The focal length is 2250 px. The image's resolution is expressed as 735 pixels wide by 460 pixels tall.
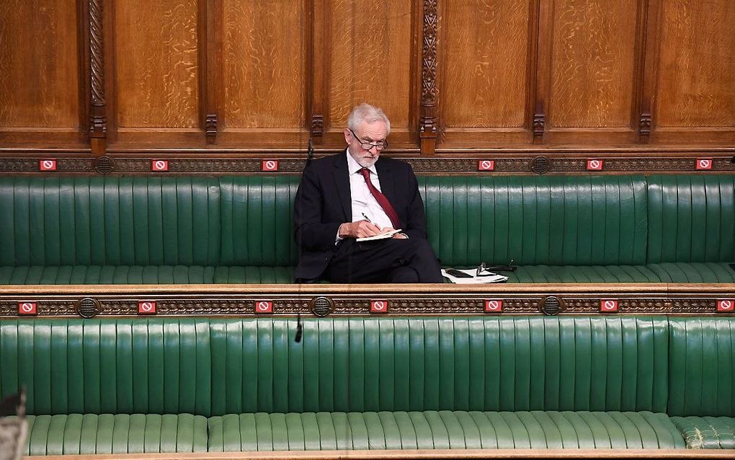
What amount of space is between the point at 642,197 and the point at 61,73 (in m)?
3.58

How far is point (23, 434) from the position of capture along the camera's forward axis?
3490mm

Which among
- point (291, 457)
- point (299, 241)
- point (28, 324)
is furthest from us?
point (299, 241)

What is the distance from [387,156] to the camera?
13.8m

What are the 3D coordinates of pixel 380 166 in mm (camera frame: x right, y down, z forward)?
(72, -360, 12812)

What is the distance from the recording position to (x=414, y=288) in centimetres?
1026

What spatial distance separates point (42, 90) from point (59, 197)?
87 cm

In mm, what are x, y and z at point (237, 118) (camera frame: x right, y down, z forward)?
(-804, -689, 13891)

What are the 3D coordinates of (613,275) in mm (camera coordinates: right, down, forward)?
(1418, 259, 12937)

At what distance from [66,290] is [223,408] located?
34.5 inches

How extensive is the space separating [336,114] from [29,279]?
2564 mm

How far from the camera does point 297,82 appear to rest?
13.9 metres

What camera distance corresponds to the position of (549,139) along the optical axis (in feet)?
46.7

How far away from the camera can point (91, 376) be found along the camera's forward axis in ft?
32.5

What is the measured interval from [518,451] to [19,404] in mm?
5241

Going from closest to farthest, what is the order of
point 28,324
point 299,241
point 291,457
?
point 291,457
point 28,324
point 299,241

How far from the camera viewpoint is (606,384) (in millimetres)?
10305

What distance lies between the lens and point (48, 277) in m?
12.4

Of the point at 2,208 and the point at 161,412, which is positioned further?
the point at 2,208

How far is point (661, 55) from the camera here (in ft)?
46.4

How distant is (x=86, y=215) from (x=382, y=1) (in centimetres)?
229

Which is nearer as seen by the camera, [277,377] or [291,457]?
[291,457]

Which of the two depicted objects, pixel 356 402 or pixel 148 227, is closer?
pixel 356 402
